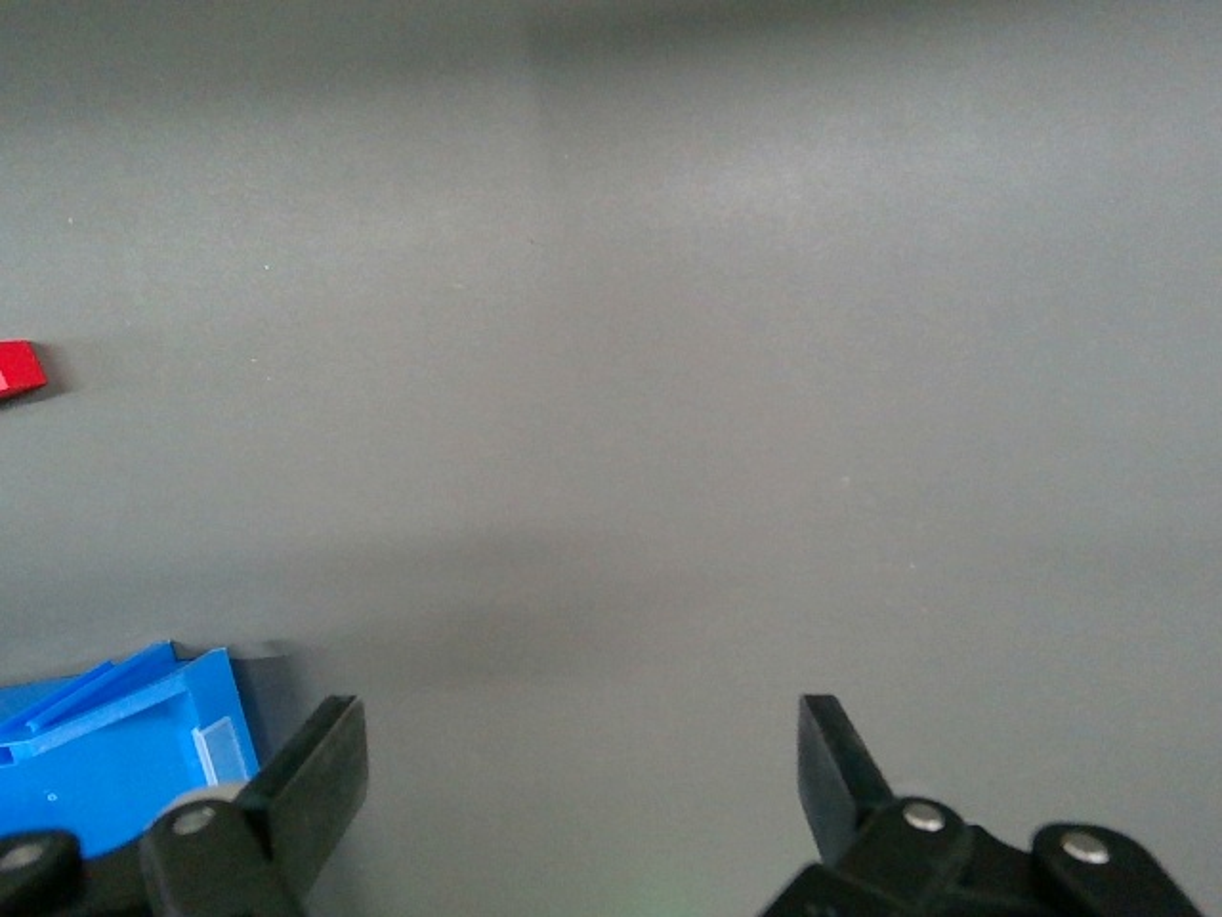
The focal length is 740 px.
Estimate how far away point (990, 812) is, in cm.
61.0
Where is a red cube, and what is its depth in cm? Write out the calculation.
Location: (21, 369)
Edges: (23, 341), (23, 394)
Size in pixels = 394 - 341 = 53 px
Actual size: about 4.1 cm
Depth = focal length * actual size / size in pixels = 740 * 4.1 / 53 = 57.2 cm
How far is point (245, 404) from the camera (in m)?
0.563
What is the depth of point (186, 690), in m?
0.532
